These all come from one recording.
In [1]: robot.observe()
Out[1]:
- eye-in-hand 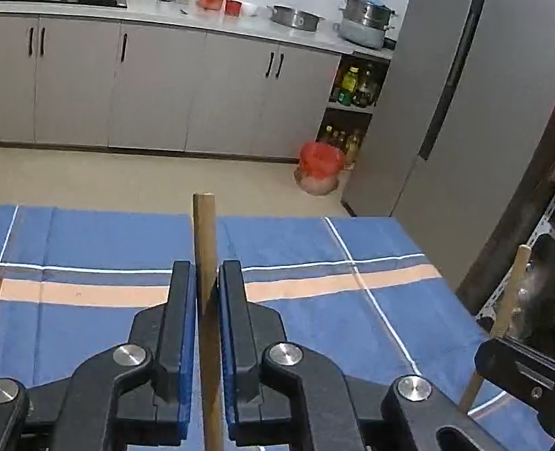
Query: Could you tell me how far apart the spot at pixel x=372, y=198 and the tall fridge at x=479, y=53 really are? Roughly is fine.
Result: About 3 ft.
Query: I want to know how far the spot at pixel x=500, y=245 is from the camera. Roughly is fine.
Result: I'd estimate 5 ft.
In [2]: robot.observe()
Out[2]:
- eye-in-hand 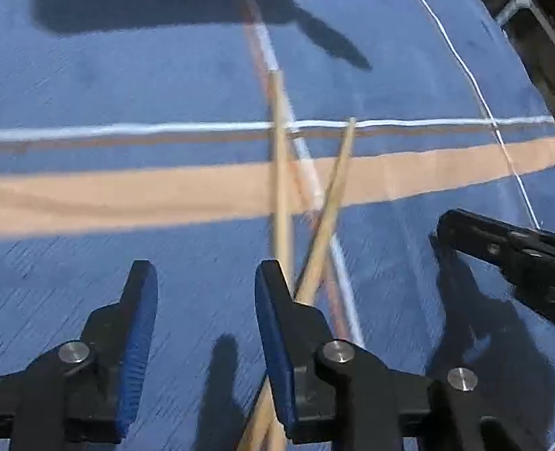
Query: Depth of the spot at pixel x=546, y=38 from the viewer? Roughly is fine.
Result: 4 ft from the camera.
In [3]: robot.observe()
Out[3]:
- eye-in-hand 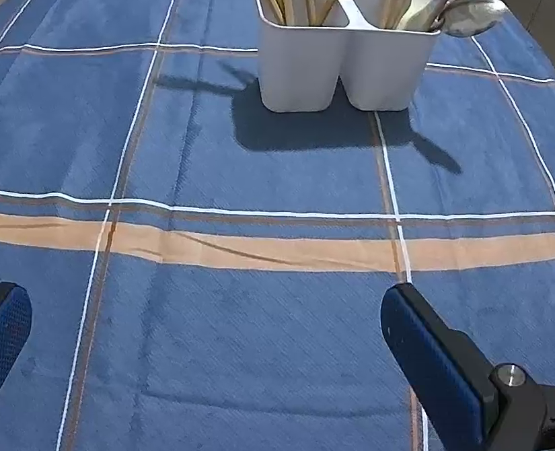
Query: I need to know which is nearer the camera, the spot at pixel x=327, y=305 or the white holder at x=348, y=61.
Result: I'd say the spot at pixel x=327, y=305.
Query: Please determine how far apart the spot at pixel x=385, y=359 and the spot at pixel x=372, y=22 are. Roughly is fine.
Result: It's about 1 ft.
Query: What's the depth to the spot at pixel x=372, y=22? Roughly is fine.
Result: About 1 ft.
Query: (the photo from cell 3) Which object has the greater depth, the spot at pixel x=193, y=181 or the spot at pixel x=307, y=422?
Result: The spot at pixel x=193, y=181.
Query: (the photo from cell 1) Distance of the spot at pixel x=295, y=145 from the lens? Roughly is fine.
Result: It's roughly 8 ft from the lens.
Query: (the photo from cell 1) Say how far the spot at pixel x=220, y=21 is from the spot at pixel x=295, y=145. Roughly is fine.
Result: Best guess: 3 ft.
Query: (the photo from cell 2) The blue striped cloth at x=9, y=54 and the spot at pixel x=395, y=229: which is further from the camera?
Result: It would be the spot at pixel x=395, y=229.
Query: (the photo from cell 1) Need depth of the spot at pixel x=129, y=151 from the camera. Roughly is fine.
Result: 7 ft or so.
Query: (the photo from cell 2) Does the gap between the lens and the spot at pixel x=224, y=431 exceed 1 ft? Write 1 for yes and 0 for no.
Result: 0
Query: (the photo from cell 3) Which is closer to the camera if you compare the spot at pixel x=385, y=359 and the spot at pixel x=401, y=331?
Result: The spot at pixel x=401, y=331 is closest.
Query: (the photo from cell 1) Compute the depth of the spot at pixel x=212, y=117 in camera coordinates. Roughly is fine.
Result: 7 ft, roughly.
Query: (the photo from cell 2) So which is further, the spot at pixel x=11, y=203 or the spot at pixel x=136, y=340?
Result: It's the spot at pixel x=11, y=203.
